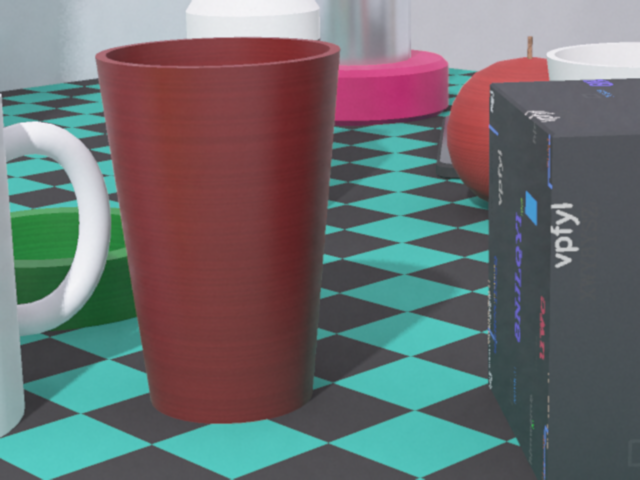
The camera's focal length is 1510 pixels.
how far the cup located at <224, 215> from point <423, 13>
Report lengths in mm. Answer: 3442
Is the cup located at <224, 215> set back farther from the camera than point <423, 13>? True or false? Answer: False
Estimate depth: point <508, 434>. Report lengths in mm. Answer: 438
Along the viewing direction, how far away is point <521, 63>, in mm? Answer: 690
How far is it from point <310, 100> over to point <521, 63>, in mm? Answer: 280
